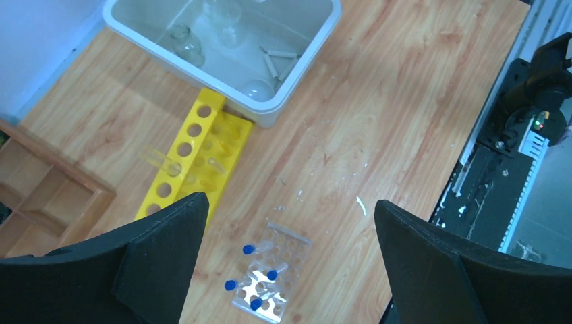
**Question:** how far away is the surface at 119,261 from the camera in this shot
**Answer:** Depth: 7.6 cm.

**Question:** closest to cam between the surface at 20,140 and the surface at 396,15?
**Answer:** The surface at 20,140 is in front.

**Question:** please estimate depth for the surface at 71,82
**Answer:** That's 53.1 cm.

**Question:** Work out how much farther the surface at 293,150 lies from the camera than the surface at 264,287 does.
**Answer:** 6.8 cm.

**Question:** What's the range from the camera to the surface at 434,90?
**Answer:** The camera is 54.8 cm from the surface at 434,90.

**Question:** What is the true 3D distance from the surface at 119,261 to the surface at 71,82?
**Answer:** Roughly 60.8 cm.

